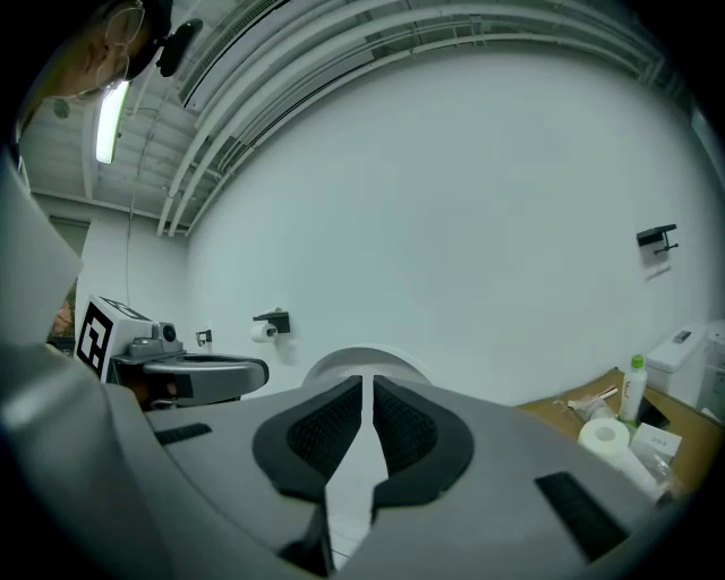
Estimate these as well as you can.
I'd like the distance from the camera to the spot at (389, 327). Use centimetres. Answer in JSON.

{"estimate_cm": 56.7}

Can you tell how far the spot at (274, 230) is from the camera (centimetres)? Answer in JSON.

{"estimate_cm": 85.0}

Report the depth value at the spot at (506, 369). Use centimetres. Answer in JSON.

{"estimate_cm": 40.3}

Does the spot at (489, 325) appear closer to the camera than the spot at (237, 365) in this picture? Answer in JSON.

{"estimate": false}

